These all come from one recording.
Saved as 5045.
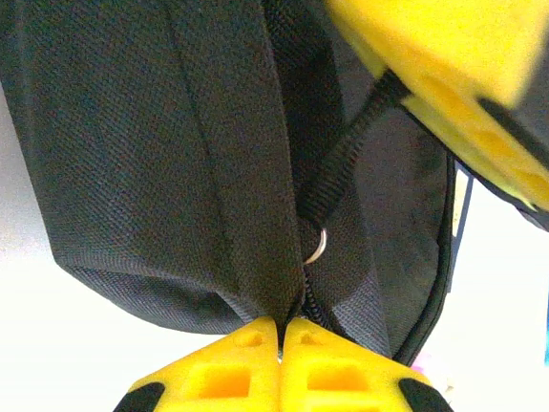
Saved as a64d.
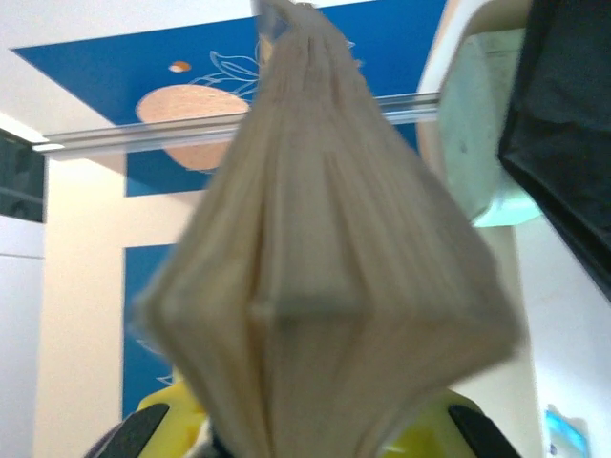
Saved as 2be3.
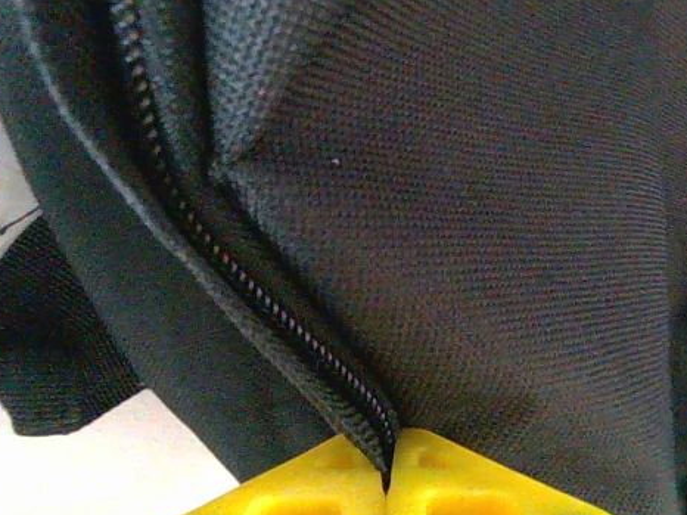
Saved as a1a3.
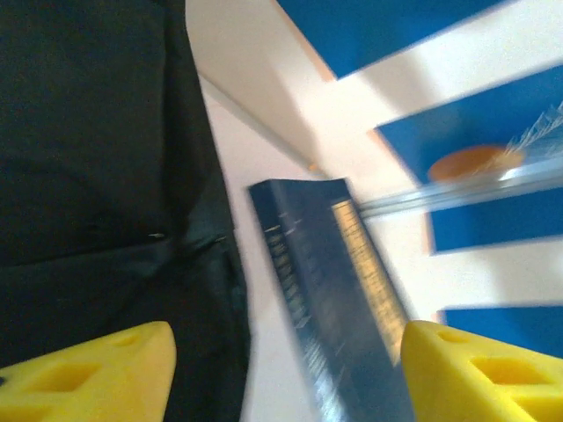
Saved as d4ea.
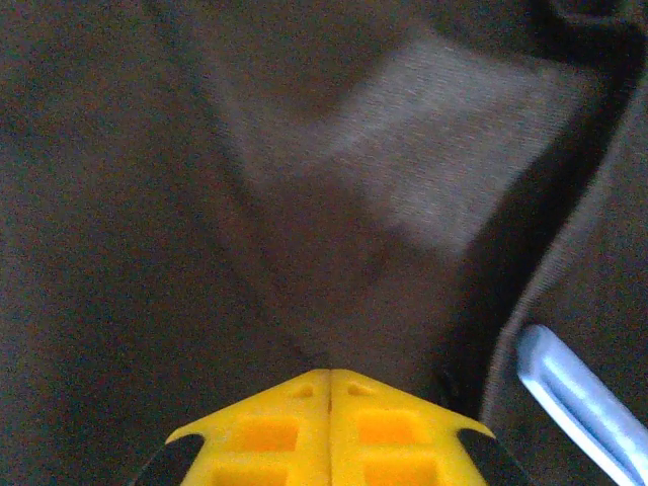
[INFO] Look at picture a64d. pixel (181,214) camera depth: 76.8 cm
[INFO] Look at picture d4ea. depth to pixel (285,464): 5.9 cm
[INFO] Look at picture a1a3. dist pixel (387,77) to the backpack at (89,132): 39.0 cm
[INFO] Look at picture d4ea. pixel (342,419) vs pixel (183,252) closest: pixel (342,419)
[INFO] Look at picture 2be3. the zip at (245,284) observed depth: 8.0 cm
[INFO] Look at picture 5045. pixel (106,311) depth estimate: 15.9 cm
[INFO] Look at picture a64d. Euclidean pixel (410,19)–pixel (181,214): 53.9 cm
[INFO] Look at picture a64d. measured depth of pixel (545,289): 53.9 cm
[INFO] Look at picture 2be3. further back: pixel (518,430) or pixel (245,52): pixel (518,430)
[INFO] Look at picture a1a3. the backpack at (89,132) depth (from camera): 18.7 cm
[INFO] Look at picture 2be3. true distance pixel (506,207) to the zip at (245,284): 5.3 cm
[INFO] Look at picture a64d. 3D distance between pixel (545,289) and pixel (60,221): 92.3 cm
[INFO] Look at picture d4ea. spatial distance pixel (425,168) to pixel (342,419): 8.6 cm
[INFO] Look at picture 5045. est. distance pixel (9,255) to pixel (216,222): 8.6 cm
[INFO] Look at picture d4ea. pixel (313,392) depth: 8.0 cm
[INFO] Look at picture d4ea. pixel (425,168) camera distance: 12.8 cm
